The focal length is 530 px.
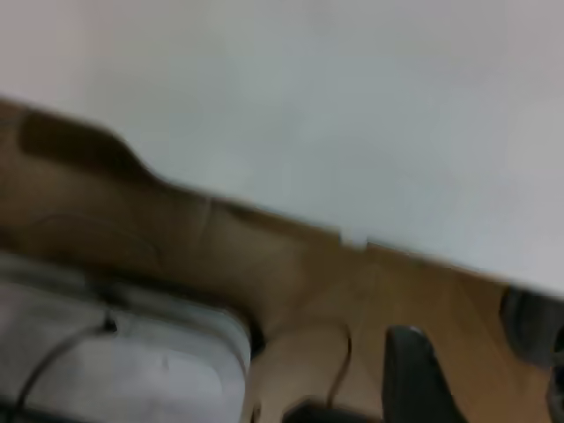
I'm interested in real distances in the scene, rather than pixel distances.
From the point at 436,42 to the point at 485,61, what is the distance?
3.9 centimetres

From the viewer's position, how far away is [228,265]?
543 mm

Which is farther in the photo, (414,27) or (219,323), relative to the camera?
(219,323)

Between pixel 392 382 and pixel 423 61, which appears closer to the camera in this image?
pixel 392 382

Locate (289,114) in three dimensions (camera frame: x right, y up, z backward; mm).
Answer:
(9, 78, -408)

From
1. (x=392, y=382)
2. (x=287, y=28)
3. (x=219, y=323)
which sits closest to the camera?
(x=392, y=382)

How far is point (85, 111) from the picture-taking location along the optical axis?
40.5 centimetres

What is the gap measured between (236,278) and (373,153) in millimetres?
209

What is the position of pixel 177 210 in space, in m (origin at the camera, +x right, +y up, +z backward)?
(-0.099, 0.006, -0.535)

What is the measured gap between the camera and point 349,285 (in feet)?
1.795

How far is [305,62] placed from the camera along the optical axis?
406 mm

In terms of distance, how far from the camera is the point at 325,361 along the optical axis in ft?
1.815

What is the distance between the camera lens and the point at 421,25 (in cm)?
40.6

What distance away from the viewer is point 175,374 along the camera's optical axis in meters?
0.514

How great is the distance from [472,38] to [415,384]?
373 millimetres

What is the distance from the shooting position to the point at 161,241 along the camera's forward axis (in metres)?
0.538

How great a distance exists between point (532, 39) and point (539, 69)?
0.076 feet

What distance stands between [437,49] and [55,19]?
28.6cm

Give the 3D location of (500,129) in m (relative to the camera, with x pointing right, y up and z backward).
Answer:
(0.169, 0.066, -0.411)

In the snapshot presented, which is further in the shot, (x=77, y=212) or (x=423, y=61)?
(x=77, y=212)

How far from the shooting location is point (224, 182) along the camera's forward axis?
41.0cm

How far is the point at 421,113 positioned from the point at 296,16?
11.9 cm

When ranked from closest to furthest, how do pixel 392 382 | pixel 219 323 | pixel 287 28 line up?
pixel 392 382
pixel 287 28
pixel 219 323
